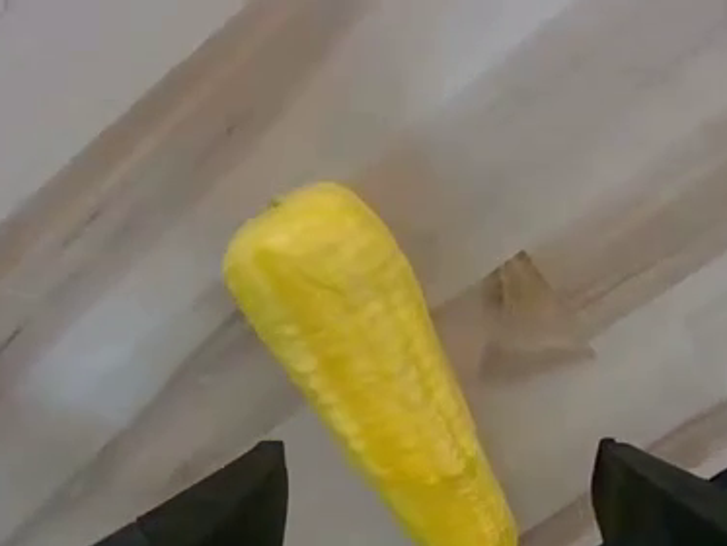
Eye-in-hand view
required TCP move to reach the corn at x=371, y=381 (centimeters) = left by 1.3, up by 0.2, forward by 3.5
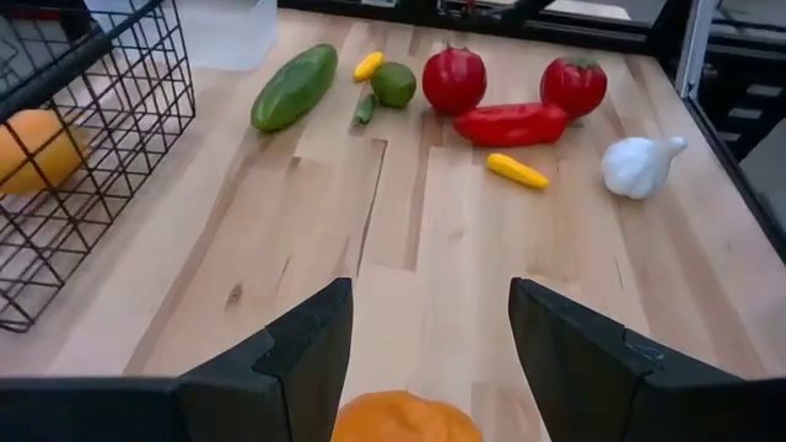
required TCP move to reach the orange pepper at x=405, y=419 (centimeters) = left by 0.6, down by 10.1, forward by 5.4
